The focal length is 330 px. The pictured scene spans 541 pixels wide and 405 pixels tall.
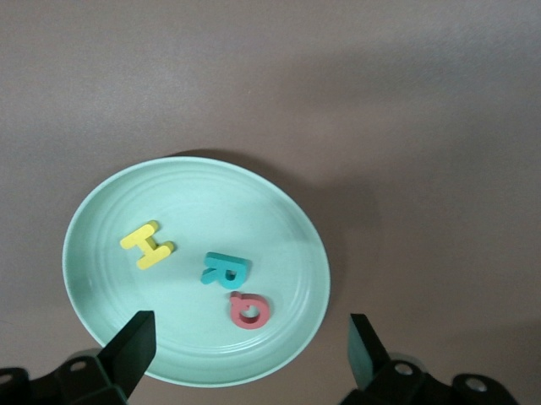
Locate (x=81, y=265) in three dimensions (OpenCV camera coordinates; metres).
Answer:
(-0.148, 0.046, 0.251)

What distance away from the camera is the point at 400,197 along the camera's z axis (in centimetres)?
24.7

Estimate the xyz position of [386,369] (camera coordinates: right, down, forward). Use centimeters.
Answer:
(3.7, 5.3, 10.6)

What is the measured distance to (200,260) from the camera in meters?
0.26

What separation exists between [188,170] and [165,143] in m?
0.03

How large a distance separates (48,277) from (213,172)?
0.580ft

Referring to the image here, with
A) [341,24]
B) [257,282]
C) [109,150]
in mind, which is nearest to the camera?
[341,24]

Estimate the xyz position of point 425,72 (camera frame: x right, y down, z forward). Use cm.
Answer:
(10.2, -9.0, 21.8)

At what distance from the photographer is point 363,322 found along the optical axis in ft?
0.45

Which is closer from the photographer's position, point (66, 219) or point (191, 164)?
point (191, 164)

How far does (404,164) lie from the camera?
23.9 centimetres

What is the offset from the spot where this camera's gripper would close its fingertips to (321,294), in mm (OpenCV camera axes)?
(47, 5, 83)

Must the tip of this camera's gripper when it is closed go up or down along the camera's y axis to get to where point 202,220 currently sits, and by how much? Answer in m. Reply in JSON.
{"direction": "up", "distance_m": 0.051}

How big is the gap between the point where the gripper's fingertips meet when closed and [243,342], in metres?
0.14

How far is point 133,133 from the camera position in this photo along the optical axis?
234 mm

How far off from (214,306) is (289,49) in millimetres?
208

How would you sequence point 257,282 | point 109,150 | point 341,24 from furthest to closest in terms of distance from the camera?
point 257,282
point 109,150
point 341,24

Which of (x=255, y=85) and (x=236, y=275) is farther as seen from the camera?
(x=236, y=275)

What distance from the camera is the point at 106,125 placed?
0.23 meters

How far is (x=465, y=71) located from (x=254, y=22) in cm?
14.3

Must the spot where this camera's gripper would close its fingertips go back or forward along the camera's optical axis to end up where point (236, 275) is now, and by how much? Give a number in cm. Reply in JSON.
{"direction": "forward", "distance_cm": 9.3}

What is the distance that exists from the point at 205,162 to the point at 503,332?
11.63 inches

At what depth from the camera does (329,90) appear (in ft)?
0.73

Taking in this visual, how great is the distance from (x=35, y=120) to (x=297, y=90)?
0.19m

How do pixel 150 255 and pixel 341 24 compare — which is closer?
pixel 341 24

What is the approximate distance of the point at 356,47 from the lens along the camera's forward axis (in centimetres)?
21.4

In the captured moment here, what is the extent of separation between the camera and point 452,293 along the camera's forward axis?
0.28 m
